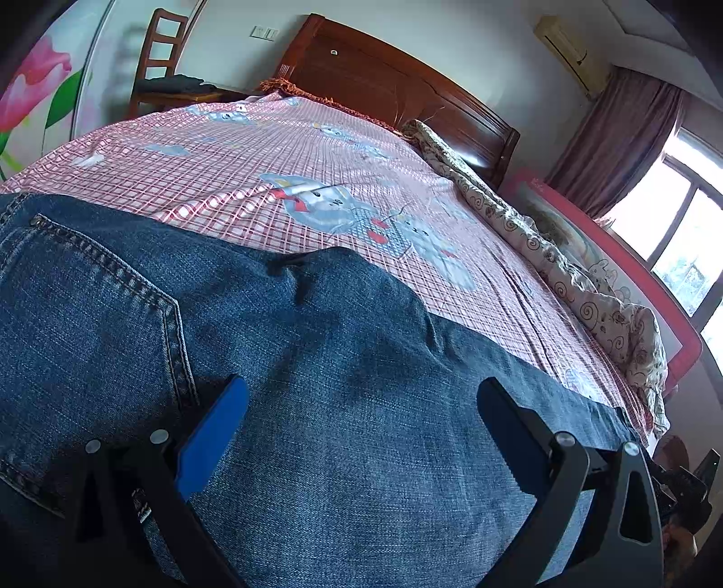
Operator: Please tell me the depth of the pink check sheet seen at (253,181) as seen from the camera. A rough figure will do.
Robot: 27cm.
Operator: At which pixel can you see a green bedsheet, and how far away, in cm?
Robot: Green bedsheet not visible.
